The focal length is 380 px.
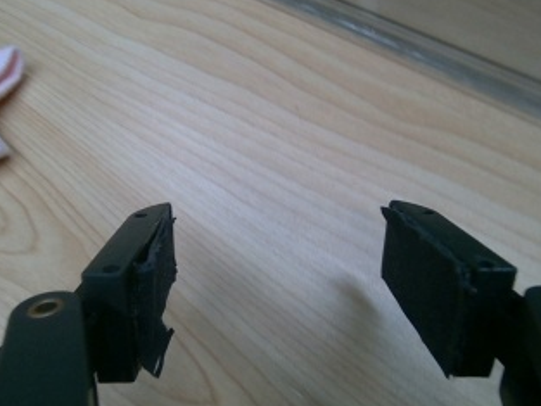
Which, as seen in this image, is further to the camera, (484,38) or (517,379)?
(484,38)

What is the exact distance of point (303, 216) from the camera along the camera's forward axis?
0.428 feet

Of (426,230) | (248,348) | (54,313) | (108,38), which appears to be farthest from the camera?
(108,38)

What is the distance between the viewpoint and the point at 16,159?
0.137 meters

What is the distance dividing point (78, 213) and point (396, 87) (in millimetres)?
136

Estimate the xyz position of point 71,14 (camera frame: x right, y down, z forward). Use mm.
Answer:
(-100, -95, 181)

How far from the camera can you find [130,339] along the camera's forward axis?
0.211ft

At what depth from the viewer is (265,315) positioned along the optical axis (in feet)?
0.373

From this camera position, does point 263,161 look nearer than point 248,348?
No

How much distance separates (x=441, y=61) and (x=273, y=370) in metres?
0.149

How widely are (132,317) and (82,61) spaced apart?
0.474 feet

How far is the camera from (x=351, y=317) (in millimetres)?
115

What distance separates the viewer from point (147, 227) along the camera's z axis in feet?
0.261

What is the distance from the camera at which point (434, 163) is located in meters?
0.144

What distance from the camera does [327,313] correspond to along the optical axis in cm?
11.5

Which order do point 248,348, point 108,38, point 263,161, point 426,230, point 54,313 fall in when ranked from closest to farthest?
point 54,313, point 426,230, point 248,348, point 263,161, point 108,38

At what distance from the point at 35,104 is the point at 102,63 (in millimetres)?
34

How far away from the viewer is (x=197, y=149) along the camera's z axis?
143mm

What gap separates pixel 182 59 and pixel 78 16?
0.064 metres

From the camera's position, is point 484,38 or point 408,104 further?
point 484,38

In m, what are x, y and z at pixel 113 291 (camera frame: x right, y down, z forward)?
(-0.027, 0.015, 0.062)

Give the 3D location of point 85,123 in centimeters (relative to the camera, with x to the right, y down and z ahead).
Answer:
(-7.5, -3.2, 14.7)

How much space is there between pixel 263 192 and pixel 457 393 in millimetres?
83
